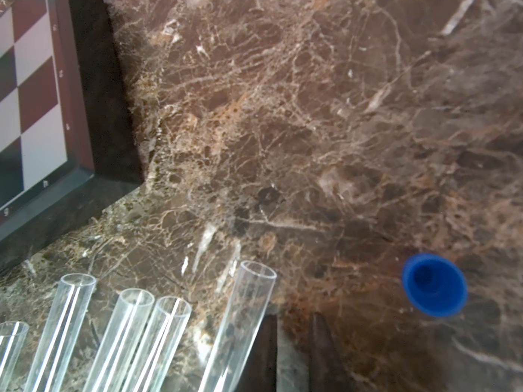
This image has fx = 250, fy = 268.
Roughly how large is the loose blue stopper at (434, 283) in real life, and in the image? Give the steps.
True size ≈ 1.6 cm
Opposite edges: (424, 313), (444, 258)
Apparent size = √((444 - 424)² + (313 - 258)²) = 59 px
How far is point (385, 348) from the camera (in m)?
0.090
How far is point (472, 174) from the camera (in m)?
0.089
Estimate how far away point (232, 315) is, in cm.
11.0
